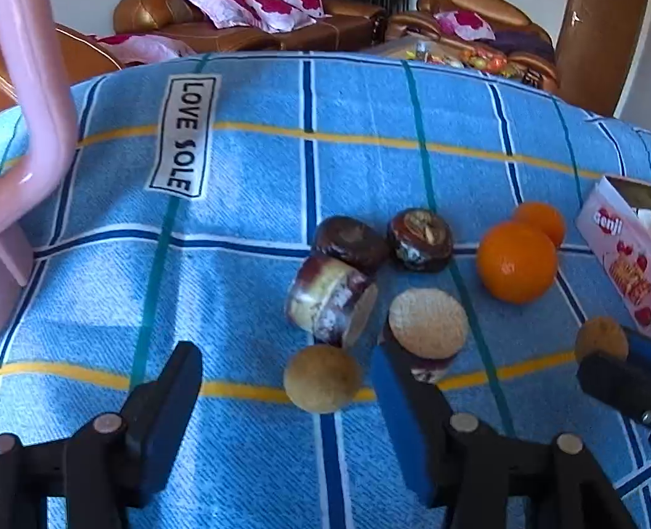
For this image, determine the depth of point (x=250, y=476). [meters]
0.11 meters.
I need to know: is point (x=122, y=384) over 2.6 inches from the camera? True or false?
true
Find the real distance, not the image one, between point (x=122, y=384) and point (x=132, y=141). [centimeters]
Close to 15 centimeters.
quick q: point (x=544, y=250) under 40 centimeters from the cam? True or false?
true
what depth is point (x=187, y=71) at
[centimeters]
It's about 23 centimeters away.
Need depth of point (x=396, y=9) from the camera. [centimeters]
Depth: 316 centimeters.
